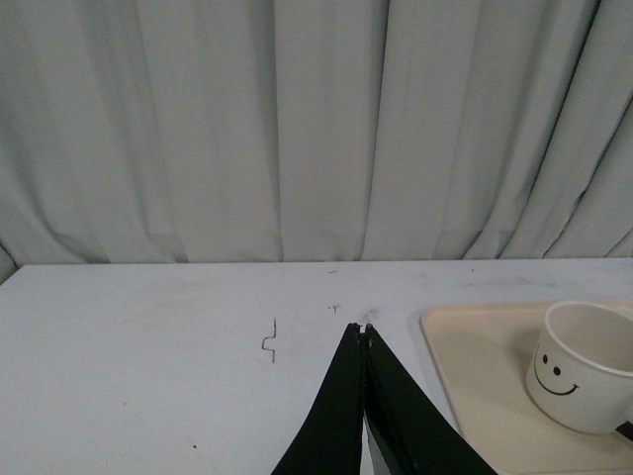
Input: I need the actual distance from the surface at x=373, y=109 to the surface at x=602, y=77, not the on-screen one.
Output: Approximately 25.8 cm
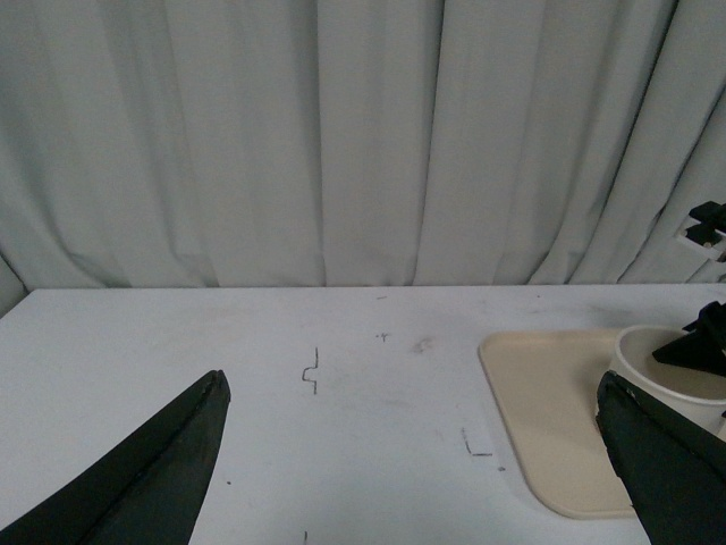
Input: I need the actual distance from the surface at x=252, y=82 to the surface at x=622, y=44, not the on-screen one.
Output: Approximately 36.9 cm
